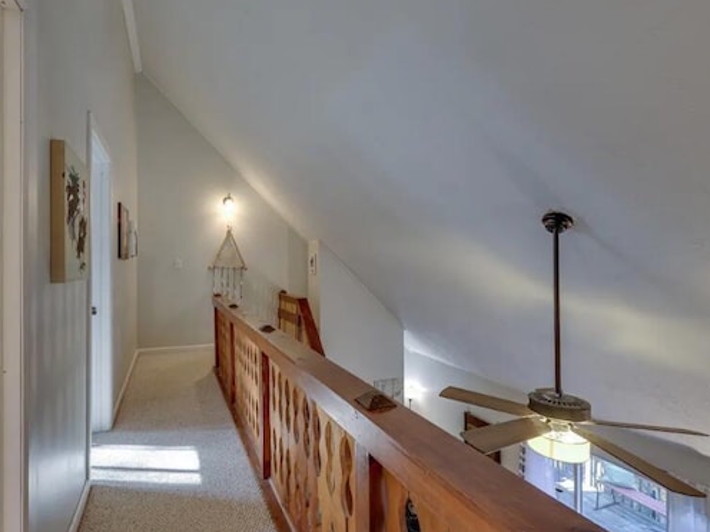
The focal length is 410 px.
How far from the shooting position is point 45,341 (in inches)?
54.6

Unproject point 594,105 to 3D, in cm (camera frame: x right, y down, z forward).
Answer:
(77, -52, 143)

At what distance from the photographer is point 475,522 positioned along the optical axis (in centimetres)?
63

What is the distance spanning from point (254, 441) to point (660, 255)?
230cm

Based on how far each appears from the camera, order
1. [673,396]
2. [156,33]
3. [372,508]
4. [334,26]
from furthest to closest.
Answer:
[156,33]
[673,396]
[334,26]
[372,508]

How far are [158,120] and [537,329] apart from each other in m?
5.34

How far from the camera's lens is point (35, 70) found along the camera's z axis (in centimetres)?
124

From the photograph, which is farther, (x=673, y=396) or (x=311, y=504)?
(x=673, y=396)

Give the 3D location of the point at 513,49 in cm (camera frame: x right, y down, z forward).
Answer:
(52, -73, 145)

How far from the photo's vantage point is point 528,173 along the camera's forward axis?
1888 millimetres

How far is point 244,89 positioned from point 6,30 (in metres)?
2.35

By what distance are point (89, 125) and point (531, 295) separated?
281 cm

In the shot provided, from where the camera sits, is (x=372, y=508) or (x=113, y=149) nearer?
(x=372, y=508)

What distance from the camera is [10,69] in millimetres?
1138

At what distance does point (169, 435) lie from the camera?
2750 mm

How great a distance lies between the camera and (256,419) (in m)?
2.41

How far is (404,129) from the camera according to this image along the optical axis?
2.19 meters

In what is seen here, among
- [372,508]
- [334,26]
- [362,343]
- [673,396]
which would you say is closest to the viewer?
[372,508]

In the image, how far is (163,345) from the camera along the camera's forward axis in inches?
213

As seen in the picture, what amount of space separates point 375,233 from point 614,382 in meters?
2.01

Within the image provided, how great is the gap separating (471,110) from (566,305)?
1.41m

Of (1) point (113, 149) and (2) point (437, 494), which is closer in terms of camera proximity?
(2) point (437, 494)

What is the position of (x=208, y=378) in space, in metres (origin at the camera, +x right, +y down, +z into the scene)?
(-1.53, 1.17, 4.15)
